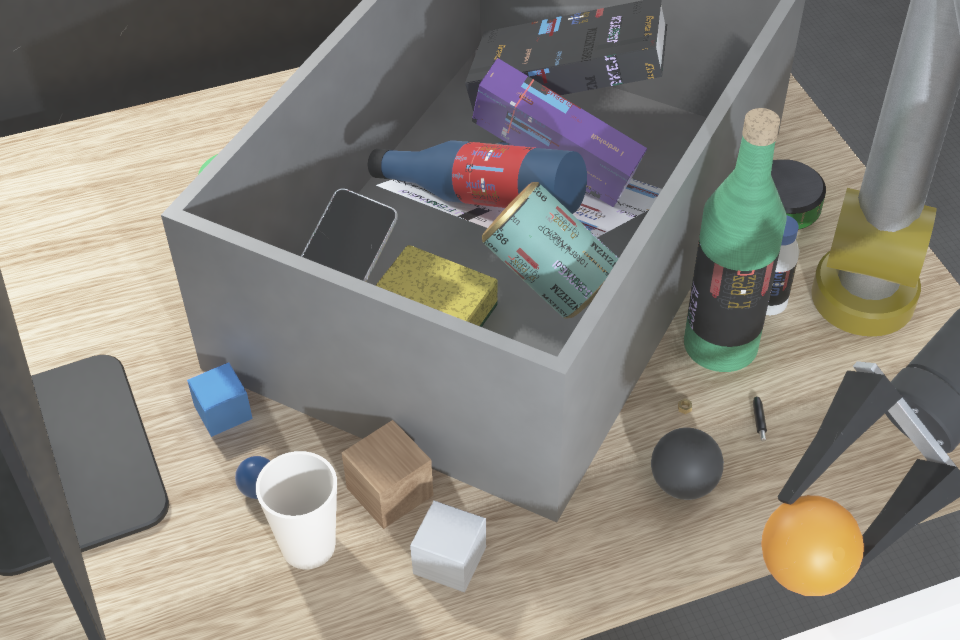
Query: Tell me how far it is between the plug located at column 759, row 418 and the point at column 627, row 615. Use a full sentence.
Result: The 3D distance between the plug located at column 759, row 418 and the point at column 627, row 615 comes to 0.25 metres.
Query: Estimate depth: the plug located at column 759, row 418. Use a full sentence.
Result: In this image, the depth of the plug located at column 759, row 418 is roughly 1.37 metres.
Query: From the camera's point of view, is the can located at column 550, row 250 more than 2 metres away? Yes or no?
Result: No
Query: If you stretched a string from the point at column 293, row 245 straight to the point at column 888, row 290, how long would it be? Use a full sentence.
Result: The distance separating the point at column 293, row 245 and the point at column 888, row 290 is roughly 0.62 metres.
Query: camera-to-point at column 293, row 245 minus camera-to-bottle located at column 737, row 255? Use a full sentence.
Result: Seen from the camera, the point at column 293, row 245 lies further off than the bottle located at column 737, row 255 by about 0.20 metres.
Query: If I'm looking through this camera, how far away is the point at column 627, row 615? Use a full sentence.
Result: The depth of the point at column 627, row 615 is 1.25 metres.
Query: Is the point at column 888, row 290 further away from the camera than the point at column 111, row 80? Yes or no?
Result: No
